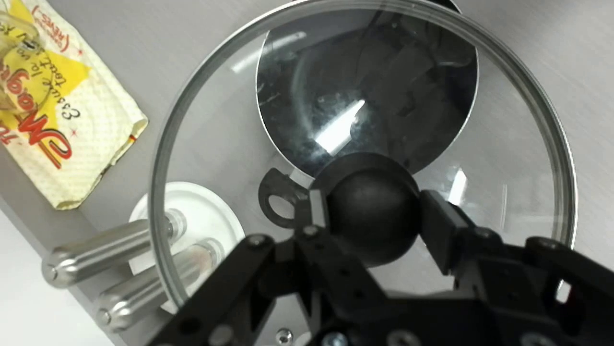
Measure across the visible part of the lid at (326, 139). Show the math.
Real size ≈ 24.2 cm
Opposite edges: (153, 166), (551, 105)
Size in the image = √((551 − 153)² + (166 − 105)²) = 403 px
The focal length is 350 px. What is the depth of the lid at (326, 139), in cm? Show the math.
Distance from the camera = focal length × real size / size in the image = 350 × 24.2 / 403 = 21.0 cm
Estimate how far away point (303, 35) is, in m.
0.220
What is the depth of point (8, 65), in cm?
63.1
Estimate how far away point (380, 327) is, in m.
0.077
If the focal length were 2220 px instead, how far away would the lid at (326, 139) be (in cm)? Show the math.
Distance from the camera = focal length × real size / size in the image = 2220 × 24.2 / 403 = 133.3 cm
